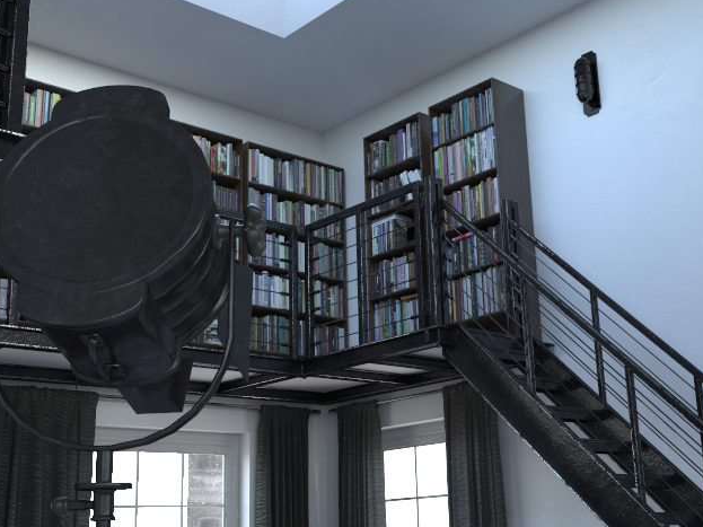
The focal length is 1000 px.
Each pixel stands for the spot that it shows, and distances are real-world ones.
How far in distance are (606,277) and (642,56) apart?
1.26 meters

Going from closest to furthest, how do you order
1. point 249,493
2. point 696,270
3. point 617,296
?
1. point 696,270
2. point 617,296
3. point 249,493

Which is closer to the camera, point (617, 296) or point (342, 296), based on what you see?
point (617, 296)

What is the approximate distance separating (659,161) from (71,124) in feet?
14.6

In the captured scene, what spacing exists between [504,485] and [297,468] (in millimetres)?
1602

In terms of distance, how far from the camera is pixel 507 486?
19.0 feet

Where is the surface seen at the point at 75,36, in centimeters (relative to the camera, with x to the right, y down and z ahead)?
(-169, -139, 625)

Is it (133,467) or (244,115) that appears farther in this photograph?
(244,115)

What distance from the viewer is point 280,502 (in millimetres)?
6627

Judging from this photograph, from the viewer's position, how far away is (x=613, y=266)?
5463 millimetres

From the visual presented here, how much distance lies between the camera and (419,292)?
17.3ft

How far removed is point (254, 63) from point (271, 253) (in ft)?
4.16

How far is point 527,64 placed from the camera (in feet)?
20.4

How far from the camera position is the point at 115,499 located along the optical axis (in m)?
6.17

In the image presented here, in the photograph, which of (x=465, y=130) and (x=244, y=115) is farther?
(x=244, y=115)

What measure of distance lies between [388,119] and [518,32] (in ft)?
4.19

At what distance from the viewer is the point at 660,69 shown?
17.8 feet

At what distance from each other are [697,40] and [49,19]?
374 cm

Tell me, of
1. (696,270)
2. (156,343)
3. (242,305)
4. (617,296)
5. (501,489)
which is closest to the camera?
(156,343)

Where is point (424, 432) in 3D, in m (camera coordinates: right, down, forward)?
(0.48, 1.11, 6.57)

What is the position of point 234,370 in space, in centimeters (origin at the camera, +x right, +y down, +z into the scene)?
(-66, 60, 569)

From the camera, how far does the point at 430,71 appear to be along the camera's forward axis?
266 inches

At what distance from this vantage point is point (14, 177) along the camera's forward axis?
1383mm
